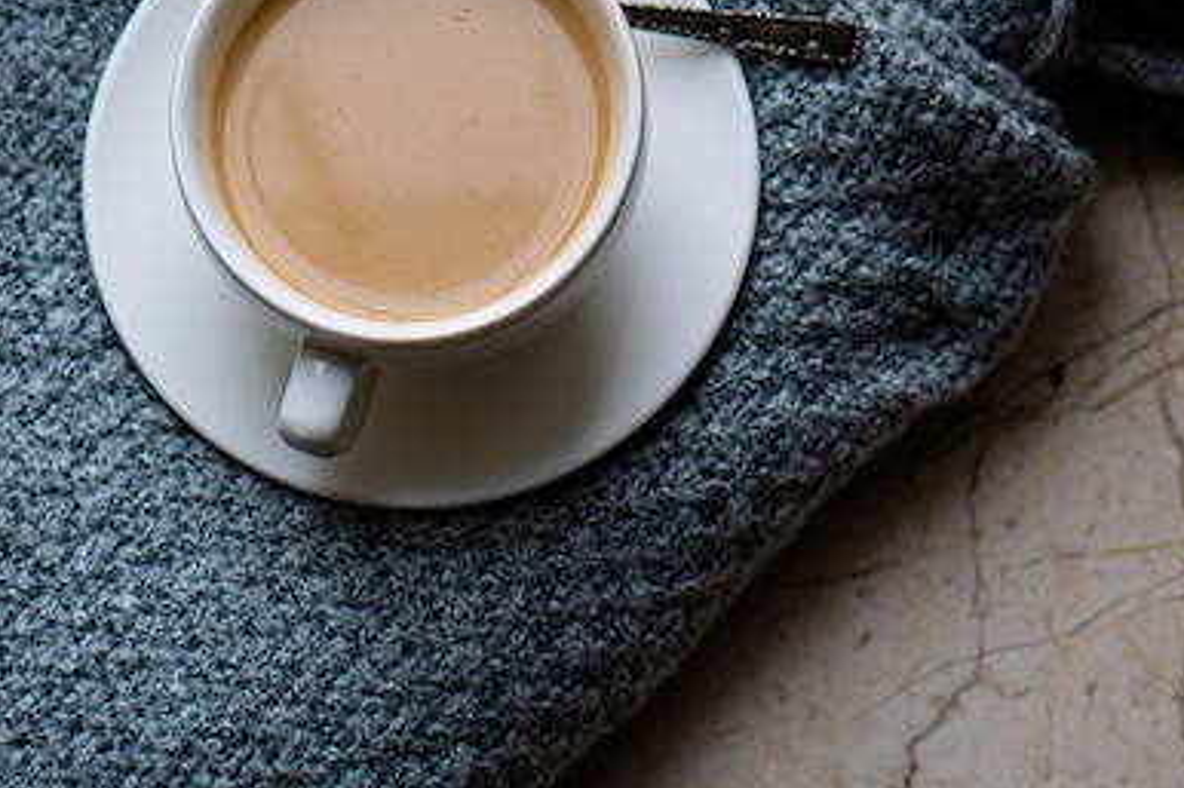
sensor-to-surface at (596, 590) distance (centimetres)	55.6
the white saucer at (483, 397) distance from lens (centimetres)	54.2
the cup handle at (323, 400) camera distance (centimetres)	50.6
